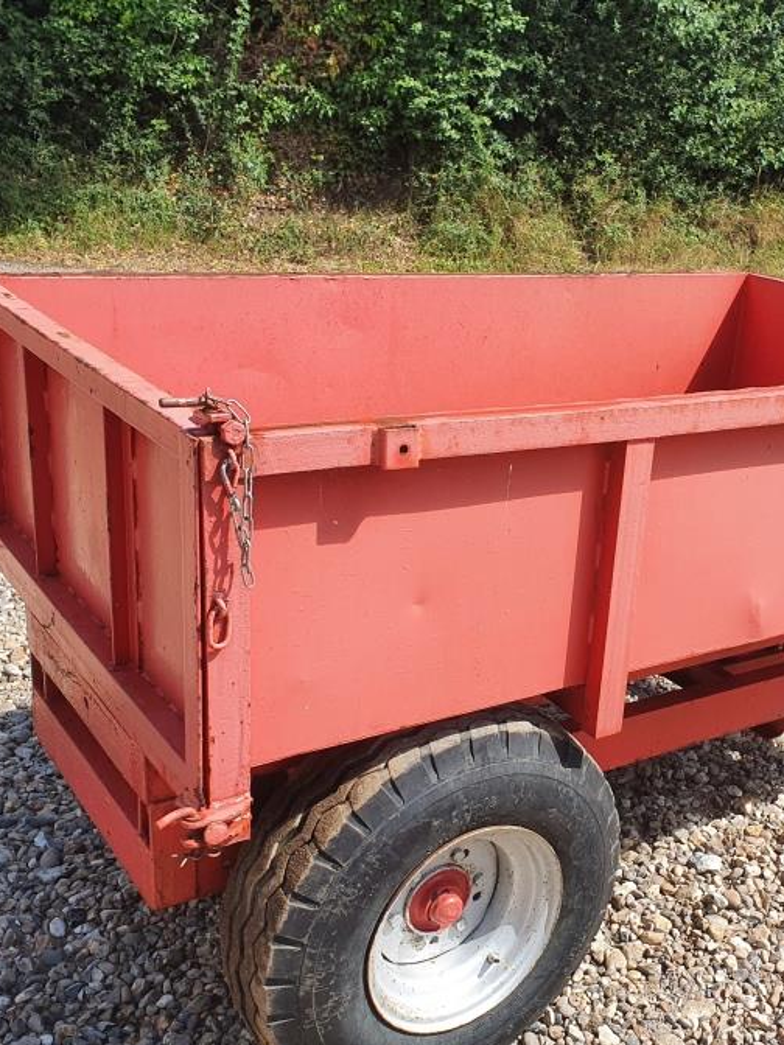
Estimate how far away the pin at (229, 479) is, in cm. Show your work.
Edges: (166, 395), (253, 584)
Actual size: about 25.9 cm
Size in the image = sqrt((253 - 166)^2 + (584 - 395)^2) = 208 px
Focal length: about 1200 px
Depth = focal length * actual size / size in the image = 1200 * 25.9 / 208 = 149.4 cm
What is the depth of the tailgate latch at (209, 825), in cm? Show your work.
Edges: (154, 824), (251, 807)
Actual size: about 13.8 cm
Size in the image = sqrt((251 - 154)^2 + (824 - 807)^2) = 98 px
Depth = focal length * actual size / size in the image = 1200 * 13.8 / 98 = 169.0 cm
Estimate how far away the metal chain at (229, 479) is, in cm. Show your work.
Edges: (166, 395), (253, 584)
Actual size: about 25.9 cm
Size in the image = sqrt((253 - 166)^2 + (584 - 395)^2) = 208 px
Depth = focal length * actual size / size in the image = 1200 * 25.9 / 208 = 149.4 cm
